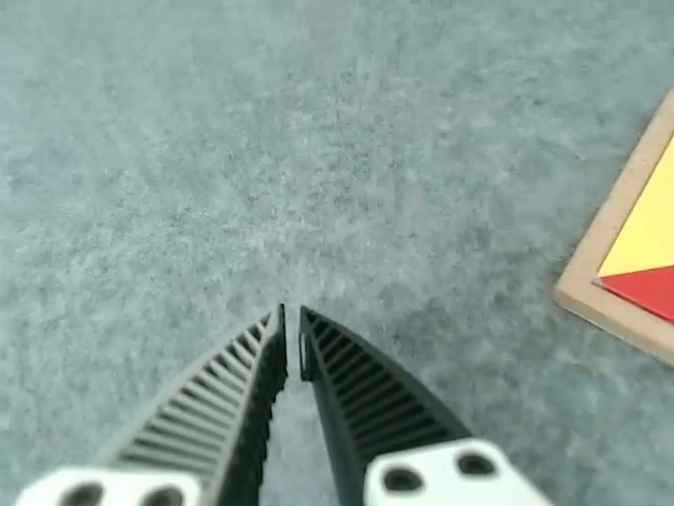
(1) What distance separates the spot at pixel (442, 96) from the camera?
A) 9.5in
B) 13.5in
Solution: A
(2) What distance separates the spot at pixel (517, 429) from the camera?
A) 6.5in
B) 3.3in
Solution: A
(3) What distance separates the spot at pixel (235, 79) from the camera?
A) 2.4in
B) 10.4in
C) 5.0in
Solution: B
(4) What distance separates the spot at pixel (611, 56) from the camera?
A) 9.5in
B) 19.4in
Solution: A
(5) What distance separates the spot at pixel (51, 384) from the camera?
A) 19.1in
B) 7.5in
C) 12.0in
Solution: B
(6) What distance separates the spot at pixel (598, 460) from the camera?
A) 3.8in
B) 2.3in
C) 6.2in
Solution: C
